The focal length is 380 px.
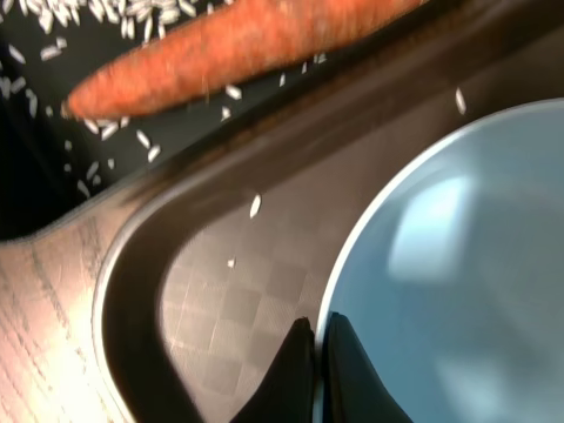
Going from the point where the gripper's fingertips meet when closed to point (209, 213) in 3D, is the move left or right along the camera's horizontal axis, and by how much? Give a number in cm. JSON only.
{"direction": "left", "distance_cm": 3.0}

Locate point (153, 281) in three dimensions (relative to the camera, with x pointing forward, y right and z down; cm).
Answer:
(13.1, -4.3, 2.3)

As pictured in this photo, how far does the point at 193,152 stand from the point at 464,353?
0.364 ft

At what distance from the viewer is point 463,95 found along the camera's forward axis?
122mm

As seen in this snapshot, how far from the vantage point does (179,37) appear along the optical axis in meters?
0.11

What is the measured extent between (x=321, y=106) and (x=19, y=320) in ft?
0.42

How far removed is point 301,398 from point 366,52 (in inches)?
3.91

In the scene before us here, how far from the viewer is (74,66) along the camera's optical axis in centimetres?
13.3

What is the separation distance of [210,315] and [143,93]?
0.07m

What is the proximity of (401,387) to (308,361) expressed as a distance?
0.204 ft

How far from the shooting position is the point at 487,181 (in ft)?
0.37

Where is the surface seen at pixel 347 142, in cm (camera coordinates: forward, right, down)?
(12.4, 2.2, -2.3)

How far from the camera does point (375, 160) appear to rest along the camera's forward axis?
12.4 cm

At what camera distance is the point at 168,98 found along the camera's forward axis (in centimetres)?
11.8

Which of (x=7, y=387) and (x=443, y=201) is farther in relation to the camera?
(x=7, y=387)

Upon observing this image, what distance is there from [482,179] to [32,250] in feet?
0.50

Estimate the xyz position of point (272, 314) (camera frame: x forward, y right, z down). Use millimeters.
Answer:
(129, -3, 35)

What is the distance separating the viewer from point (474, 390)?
0.399ft

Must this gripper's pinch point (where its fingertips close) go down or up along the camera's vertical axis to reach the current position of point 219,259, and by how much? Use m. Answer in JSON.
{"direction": "up", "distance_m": 0.018}

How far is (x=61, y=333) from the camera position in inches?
5.46

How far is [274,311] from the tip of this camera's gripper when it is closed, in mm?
36

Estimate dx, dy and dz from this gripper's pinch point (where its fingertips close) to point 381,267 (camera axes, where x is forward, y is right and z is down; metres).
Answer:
(0.023, 0.024, -0.017)

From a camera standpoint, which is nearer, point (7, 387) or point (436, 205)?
point (436, 205)

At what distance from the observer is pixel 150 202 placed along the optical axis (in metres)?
0.12
